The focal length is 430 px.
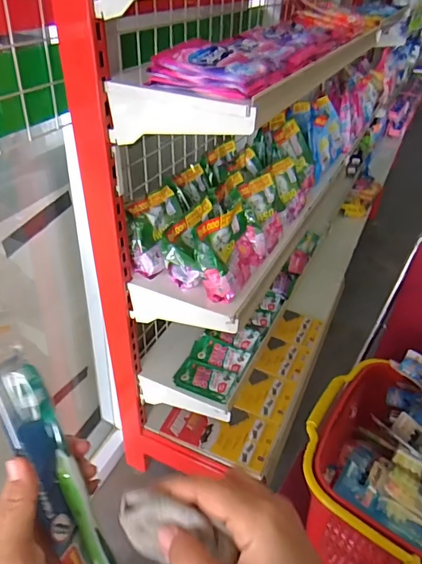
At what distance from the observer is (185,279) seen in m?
0.798

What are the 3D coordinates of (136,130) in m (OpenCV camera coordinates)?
(-0.108, -0.220, 0.624)

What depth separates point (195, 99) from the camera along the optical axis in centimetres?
57.5

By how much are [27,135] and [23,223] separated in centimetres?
22.0

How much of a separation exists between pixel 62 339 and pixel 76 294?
0.136m

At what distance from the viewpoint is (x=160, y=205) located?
84.4 centimetres

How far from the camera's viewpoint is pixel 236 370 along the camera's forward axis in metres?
0.972

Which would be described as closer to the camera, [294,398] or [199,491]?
[199,491]

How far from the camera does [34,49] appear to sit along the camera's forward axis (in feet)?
1.986

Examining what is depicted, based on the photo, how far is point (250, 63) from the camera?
55.6cm

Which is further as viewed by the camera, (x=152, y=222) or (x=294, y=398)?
(x=294, y=398)

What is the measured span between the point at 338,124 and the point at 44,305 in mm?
1019

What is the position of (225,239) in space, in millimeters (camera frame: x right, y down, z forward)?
(26, -76, 771)

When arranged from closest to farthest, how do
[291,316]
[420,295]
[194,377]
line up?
[420,295], [194,377], [291,316]

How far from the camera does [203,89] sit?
563 millimetres

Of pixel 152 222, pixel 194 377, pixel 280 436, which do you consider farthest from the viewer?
pixel 280 436

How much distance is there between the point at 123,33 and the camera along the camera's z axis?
66.4cm

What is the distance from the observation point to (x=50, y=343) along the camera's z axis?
106.3 centimetres

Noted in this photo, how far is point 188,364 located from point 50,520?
0.708 meters

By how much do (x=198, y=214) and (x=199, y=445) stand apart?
0.576 metres

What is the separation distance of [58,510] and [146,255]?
0.557 meters

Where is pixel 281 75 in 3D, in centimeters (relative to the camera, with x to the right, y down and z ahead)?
(9.9, -28.8, 60.1)

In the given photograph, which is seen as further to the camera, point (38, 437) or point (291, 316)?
point (291, 316)
